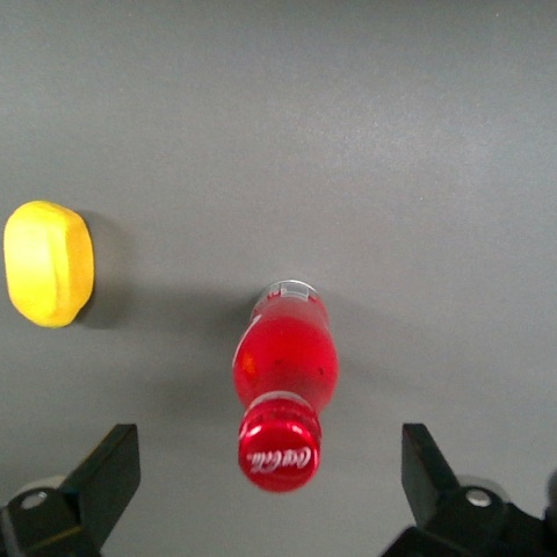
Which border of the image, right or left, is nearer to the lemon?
left

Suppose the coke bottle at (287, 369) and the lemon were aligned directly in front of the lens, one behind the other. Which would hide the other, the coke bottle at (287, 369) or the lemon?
the coke bottle

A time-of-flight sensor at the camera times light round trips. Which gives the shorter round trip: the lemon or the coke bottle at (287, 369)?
the coke bottle

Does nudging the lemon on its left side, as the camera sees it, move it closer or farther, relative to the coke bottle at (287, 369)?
closer

